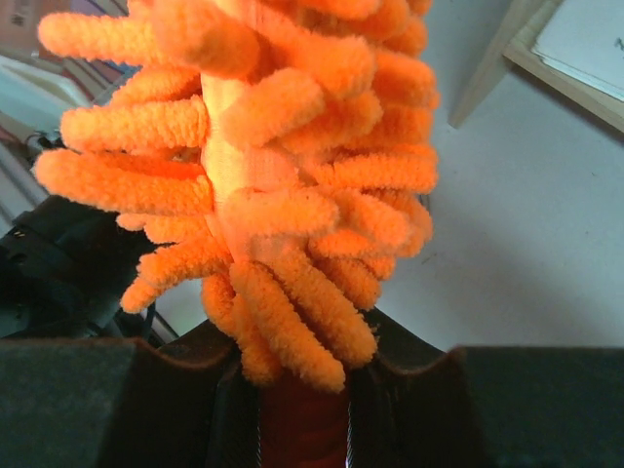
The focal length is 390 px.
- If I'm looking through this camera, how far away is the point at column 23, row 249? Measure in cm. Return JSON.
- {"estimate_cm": 15.7}
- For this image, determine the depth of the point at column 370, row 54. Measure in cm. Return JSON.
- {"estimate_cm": 6.3}
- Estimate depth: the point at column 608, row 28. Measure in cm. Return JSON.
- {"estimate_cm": 26.5}
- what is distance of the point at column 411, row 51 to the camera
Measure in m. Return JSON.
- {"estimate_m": 0.082}
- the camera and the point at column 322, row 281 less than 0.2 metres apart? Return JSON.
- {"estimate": true}
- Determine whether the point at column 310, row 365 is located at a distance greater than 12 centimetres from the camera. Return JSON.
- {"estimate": false}
